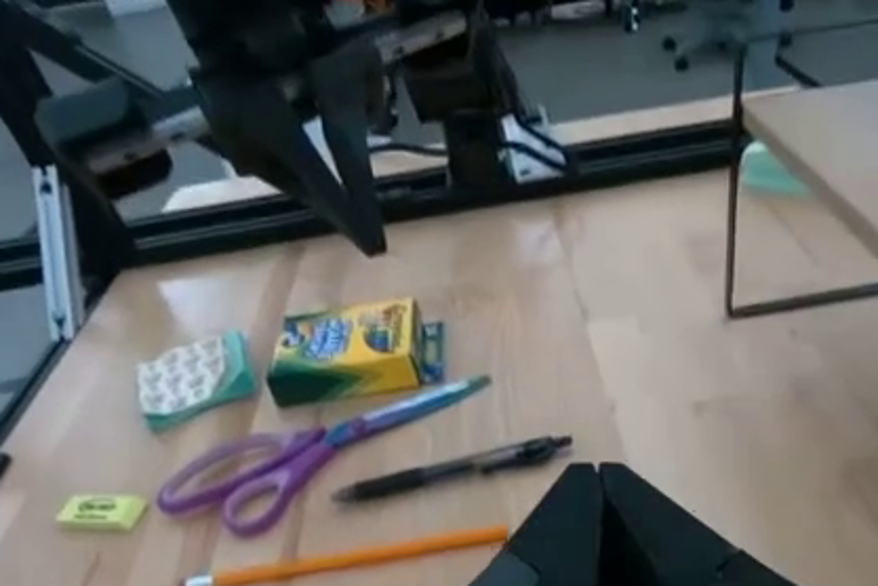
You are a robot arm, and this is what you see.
lateral move to align with the black pen at (455, 473) = left 5.2 cm
TCP advance needed to reach the black pen at (455, 473) = 25.1 cm
